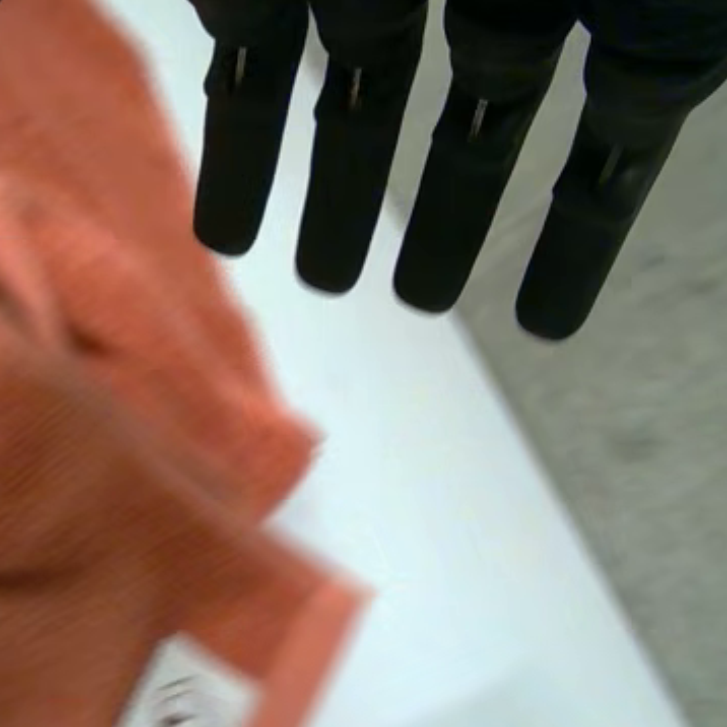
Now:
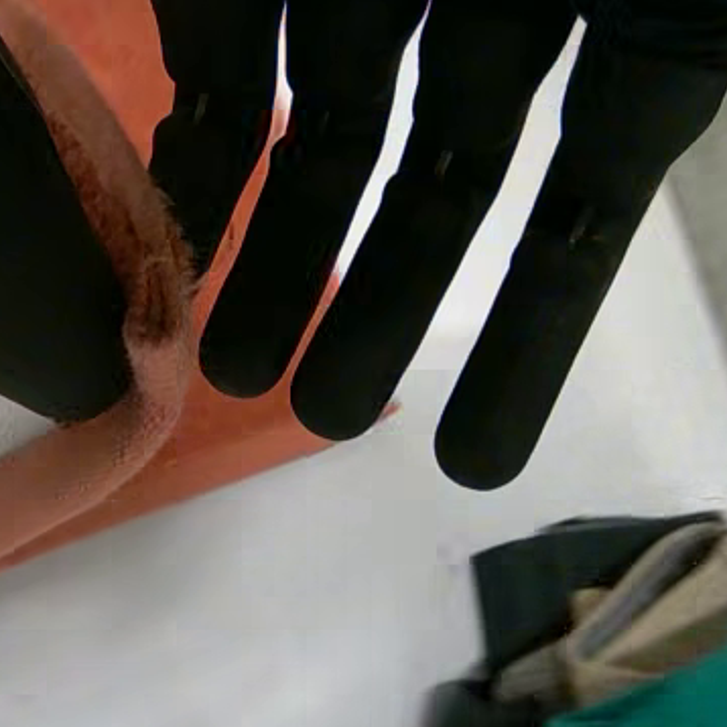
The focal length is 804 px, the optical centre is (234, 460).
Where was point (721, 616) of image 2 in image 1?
out of view
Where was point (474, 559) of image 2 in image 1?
out of view
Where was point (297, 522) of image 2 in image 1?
out of view
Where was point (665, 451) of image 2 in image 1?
out of view
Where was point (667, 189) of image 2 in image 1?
[569, 517]
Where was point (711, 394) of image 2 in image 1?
[662, 726]
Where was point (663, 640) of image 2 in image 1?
out of view
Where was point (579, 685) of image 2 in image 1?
out of view
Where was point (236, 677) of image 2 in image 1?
out of view
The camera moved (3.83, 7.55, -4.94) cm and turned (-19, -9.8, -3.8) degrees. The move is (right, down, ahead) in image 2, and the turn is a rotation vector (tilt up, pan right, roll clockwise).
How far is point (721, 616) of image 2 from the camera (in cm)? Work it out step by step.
Match in image 1: out of view, so can't triangulate
Estimated depth: about 33.0 cm
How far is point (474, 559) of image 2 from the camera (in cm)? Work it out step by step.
Match in image 1: out of view, so can't triangulate
Estimated depth: about 38.3 cm
